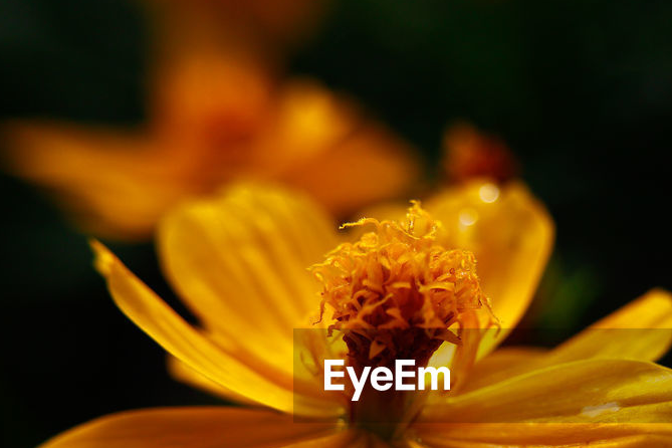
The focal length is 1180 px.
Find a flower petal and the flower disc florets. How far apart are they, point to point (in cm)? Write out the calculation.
Flower petal: at (575, 445), depth ≈ 8.0 cm
Flower disc florets: at (398, 290), depth ≈ 8.7 cm
Difference in the image plane ≈ 1.7 cm
Depth difference = 8.7 - 8.0 = 0.7 cm
Straight-line distance = √(difference in the image plane² + depth difference²) = √(1.7² + 0.7²) = 1.8 cm
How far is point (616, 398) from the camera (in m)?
0.080
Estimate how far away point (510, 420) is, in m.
0.086
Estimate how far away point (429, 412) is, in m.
0.090
